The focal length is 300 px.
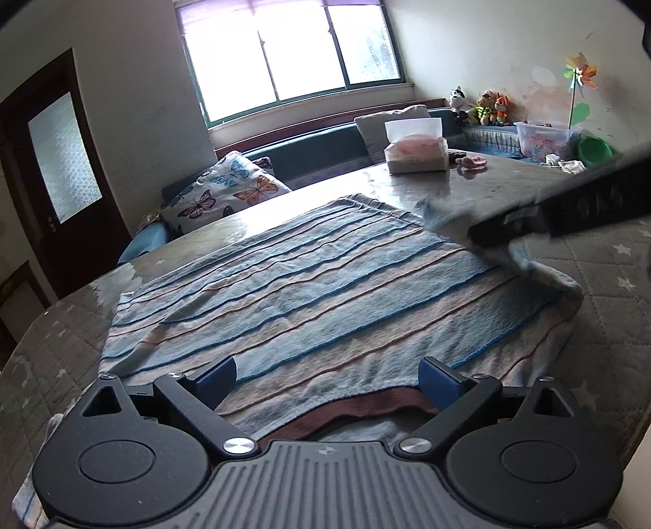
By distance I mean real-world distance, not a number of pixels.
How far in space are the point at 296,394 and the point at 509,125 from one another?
7.920 ft

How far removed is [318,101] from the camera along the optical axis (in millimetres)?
2407

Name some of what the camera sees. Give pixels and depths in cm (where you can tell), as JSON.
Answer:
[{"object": "tissue box", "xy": [415, 153], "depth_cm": 54.4}, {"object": "quilted table", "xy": [602, 326]}, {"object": "toy bin", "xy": [543, 140], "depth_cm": 135.8}, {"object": "sleeve", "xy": [452, 216]}, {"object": "butterfly pillow", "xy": [220, 195], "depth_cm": 150.1}]

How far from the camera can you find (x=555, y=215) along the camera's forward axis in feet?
0.472

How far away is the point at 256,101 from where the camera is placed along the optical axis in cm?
235.0

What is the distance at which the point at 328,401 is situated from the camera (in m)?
0.171

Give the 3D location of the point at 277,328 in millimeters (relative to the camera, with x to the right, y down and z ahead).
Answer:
(-43, 36, 250)

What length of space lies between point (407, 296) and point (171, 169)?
2021mm

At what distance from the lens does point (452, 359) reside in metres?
0.173

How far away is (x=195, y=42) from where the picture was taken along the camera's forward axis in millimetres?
1867

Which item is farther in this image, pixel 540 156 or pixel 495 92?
pixel 495 92

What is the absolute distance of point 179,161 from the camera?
1727 mm

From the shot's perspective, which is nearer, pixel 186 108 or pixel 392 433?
pixel 392 433

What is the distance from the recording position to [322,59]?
2.356 meters

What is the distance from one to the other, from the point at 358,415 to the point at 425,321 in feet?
0.287

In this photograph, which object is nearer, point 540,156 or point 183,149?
point 540,156

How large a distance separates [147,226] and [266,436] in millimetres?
1700

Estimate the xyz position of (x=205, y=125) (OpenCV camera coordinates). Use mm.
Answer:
(-830, -1074, 1707)
